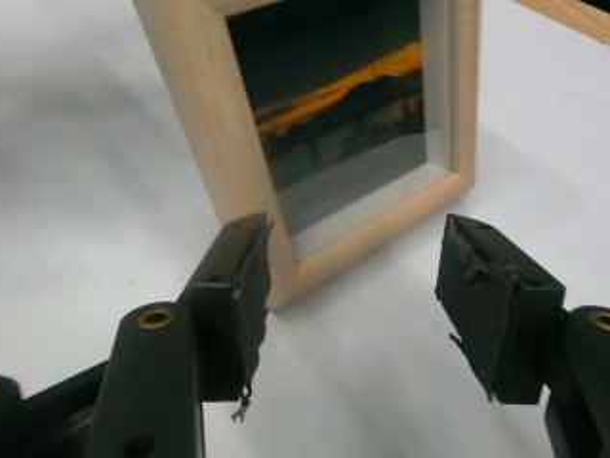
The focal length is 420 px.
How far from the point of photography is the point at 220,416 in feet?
0.498

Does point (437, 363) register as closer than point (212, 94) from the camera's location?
No

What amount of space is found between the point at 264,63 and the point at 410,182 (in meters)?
0.090

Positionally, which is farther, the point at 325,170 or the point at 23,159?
the point at 23,159

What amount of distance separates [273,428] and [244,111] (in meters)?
0.111

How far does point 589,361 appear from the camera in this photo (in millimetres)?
58

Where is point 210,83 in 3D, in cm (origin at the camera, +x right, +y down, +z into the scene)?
(-2.7, -4.2, 11.9)

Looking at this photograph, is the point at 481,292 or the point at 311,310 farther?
the point at 311,310

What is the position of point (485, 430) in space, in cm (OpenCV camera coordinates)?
(6.6, 7.4, 15.0)

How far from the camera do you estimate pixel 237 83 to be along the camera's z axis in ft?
0.409

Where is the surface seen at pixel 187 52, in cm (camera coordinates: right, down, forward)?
(-3.2, -4.8, 11.3)

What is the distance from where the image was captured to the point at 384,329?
172 mm

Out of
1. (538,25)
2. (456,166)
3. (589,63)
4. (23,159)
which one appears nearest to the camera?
(456,166)

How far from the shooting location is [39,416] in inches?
2.45

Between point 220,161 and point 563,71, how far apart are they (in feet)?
0.882

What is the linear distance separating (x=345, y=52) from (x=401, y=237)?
0.089 metres

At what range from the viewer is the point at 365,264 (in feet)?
0.623

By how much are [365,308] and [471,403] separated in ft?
0.178

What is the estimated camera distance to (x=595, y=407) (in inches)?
2.12

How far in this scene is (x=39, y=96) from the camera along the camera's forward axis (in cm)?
25.4

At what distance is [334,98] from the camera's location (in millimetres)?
159

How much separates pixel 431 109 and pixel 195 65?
0.364ft

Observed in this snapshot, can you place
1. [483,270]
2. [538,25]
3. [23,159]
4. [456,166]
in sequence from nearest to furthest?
[483,270]
[456,166]
[23,159]
[538,25]
